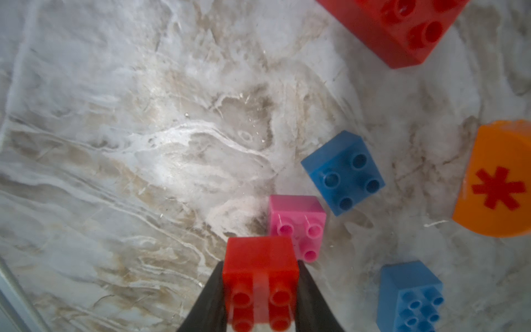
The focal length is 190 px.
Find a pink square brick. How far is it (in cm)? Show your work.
Location: (298, 221)
Edges: (269, 227), (323, 229)
Apparent span = √((323 − 269)² + (229 − 227)²) = 54 px
Physical span ≈ 3.1 cm
Distance from the camera = focal length × physical span ÷ apparent span = 190 × 3.1 ÷ 54 = 10.9 cm
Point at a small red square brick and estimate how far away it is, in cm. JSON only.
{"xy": [259, 258], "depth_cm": 8.1}
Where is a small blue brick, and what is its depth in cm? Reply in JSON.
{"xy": [343, 172], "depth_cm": 9.9}
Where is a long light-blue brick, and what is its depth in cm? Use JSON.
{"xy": [411, 296], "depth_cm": 12.9}
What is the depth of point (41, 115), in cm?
10.1
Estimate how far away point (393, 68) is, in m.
0.100
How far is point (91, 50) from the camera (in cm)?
9.3
